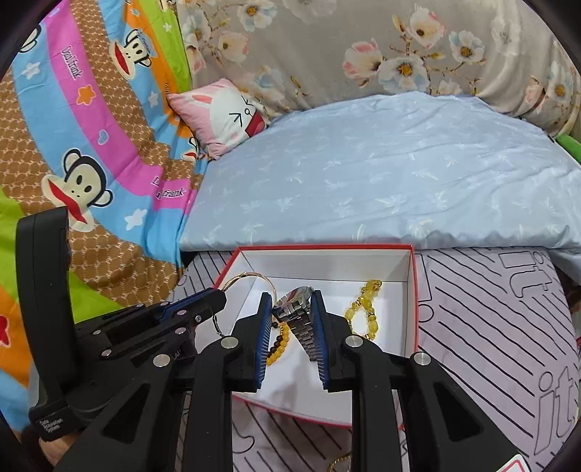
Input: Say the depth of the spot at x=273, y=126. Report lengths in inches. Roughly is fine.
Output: 34 in
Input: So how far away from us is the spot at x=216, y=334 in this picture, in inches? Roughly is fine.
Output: 10 in
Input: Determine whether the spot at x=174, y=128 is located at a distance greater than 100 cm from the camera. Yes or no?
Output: no
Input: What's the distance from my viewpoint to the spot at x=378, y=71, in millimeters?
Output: 669 mm
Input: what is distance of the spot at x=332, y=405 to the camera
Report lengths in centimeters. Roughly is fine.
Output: 18 cm
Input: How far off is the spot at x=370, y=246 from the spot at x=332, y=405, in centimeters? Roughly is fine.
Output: 17 cm
